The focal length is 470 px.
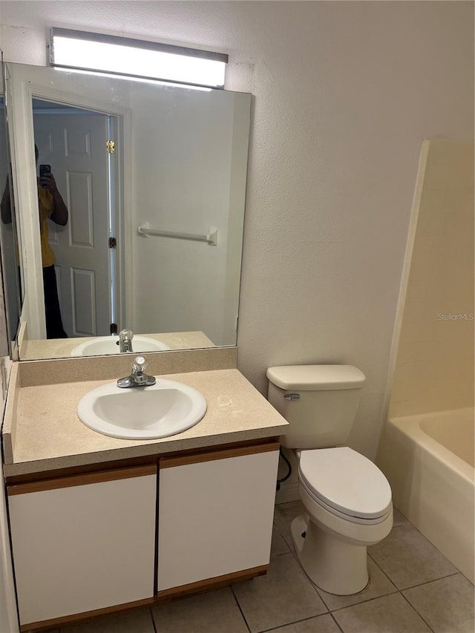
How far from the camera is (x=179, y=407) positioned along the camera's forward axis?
5.59 feet

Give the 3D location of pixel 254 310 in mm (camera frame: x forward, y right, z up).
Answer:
(1987, 73, 25)

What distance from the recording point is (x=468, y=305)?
92.9 inches

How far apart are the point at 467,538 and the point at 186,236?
5.46 ft

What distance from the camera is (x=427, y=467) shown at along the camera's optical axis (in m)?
2.10

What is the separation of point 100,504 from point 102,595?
342 mm

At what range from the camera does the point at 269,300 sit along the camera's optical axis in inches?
78.5

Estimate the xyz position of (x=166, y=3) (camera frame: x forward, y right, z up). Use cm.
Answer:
(156, -23, 103)

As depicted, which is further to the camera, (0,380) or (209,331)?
(209,331)

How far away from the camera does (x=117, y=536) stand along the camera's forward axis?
1464mm

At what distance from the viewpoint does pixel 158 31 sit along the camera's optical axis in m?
1.58

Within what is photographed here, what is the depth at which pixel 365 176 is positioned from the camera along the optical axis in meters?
1.98

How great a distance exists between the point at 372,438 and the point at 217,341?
103 centimetres

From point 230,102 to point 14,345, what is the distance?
113cm

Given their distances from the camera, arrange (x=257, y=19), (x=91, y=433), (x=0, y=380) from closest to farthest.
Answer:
1. (x=0, y=380)
2. (x=91, y=433)
3. (x=257, y=19)

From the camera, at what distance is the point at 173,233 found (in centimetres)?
180

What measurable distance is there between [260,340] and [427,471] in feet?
3.10

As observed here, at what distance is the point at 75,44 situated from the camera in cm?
150

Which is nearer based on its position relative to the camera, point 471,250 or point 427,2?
point 427,2

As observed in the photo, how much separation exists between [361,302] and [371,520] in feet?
3.04

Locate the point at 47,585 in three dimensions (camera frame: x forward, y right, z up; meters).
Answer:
(1.42, -0.57, -0.81)

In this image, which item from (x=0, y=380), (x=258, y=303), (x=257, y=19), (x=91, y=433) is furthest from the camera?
(x=258, y=303)

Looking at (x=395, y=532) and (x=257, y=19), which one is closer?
(x=257, y=19)
